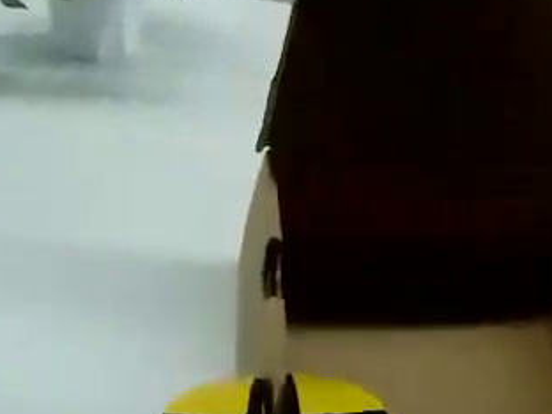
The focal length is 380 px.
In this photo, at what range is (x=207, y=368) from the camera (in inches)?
7.49

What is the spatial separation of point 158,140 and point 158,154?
22 mm

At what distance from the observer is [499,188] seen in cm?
19.7

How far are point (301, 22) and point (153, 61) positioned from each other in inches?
15.09

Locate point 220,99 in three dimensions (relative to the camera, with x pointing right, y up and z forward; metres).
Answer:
(-0.063, 0.122, 0.412)

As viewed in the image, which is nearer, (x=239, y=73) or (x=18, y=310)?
(x=18, y=310)

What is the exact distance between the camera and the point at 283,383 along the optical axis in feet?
0.348

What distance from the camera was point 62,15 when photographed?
1.239 feet

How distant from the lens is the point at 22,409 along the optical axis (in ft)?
0.461

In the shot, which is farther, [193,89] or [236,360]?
[193,89]

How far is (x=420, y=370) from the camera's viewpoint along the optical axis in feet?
0.672

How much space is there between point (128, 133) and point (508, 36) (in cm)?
31.4

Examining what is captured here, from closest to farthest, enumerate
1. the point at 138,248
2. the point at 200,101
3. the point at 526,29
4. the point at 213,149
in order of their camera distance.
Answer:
the point at 526,29
the point at 138,248
the point at 213,149
the point at 200,101

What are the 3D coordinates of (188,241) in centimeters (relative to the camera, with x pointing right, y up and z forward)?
(-6.0, -2.4, 25.4)

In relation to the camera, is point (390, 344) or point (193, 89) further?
point (193, 89)

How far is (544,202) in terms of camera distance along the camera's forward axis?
0.205 m

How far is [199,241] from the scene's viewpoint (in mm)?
256

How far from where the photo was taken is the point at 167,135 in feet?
1.120

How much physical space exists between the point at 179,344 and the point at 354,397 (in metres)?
0.133

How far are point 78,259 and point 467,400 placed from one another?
26.8 centimetres

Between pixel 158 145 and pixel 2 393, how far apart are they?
0.244 meters

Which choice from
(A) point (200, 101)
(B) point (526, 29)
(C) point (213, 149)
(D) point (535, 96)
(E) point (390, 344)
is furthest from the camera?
(A) point (200, 101)

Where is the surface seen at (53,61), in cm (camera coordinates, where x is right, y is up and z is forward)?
(-30.0, 20.1, 41.8)
